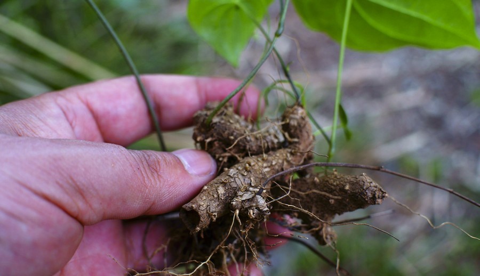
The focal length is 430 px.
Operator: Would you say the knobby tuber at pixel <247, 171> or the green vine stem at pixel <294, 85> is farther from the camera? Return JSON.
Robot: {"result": "green vine stem"}
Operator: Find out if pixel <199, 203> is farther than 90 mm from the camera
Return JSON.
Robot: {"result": true}
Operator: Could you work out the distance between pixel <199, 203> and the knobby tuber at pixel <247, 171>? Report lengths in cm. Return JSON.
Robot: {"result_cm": 2.2}
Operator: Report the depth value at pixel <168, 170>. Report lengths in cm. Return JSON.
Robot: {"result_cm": 14.9}
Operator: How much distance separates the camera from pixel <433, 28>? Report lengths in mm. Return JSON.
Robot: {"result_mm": 179}
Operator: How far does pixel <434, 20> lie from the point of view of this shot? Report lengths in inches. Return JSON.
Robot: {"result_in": 7.0}
